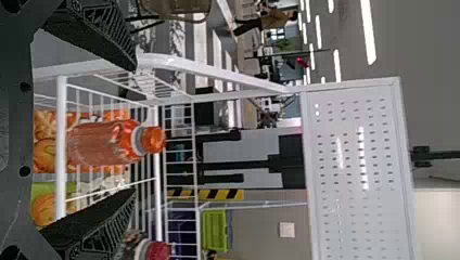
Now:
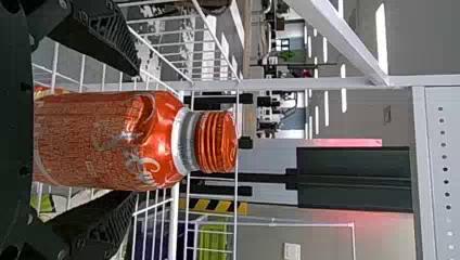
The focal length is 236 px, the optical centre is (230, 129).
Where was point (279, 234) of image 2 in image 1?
[273, 215]
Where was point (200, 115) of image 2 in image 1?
[144, 129]
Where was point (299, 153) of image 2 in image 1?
[281, 140]
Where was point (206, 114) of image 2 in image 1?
[146, 128]
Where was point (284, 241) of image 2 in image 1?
[279, 220]
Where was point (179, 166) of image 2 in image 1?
[136, 151]
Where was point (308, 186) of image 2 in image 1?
[288, 169]
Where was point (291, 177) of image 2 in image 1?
[272, 162]
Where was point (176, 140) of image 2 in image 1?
[133, 140]
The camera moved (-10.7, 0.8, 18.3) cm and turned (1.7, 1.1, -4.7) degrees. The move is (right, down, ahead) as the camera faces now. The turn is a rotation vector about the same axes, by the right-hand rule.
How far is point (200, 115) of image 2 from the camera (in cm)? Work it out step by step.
Same point in image 1: (144, 129)
Lens distortion: small
With the camera's turn undone = (144, 129) rotated by (-1.7, -1.1, 4.7) degrees = (139, 129)
Disparity in x = 139 - 200 = -61 px
Pixels from centre = 139 - 230 = -91 px
Depth = (focal length · move right - pixels from centre · move ahead) / disparity = (236 · (-10.7) - (-91) · 18.3) / (-61) = (-2525.2 - (-1665.3)) / (-61) = -859.9 / (-61) = 14.1 cm
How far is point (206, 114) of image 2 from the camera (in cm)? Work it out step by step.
Same point in image 1: (146, 128)
Lens distortion: small
With the camera's turn undone = (146, 128) rotated by (-1.7, -1.1, 4.7) degrees = (141, 128)
Disparity in x = 141 - 206 = -65 px
Pixels from centre = 141 - 230 = -89 px
Depth = (focal length · move right - pixels from centre · move ahead) / disparity = (236 · (-10.7) - (-89) · 18.3) / (-65) = (-2525.2 - (-1628.7)) / (-65) = -896.5 / (-65) = 13.8 cm
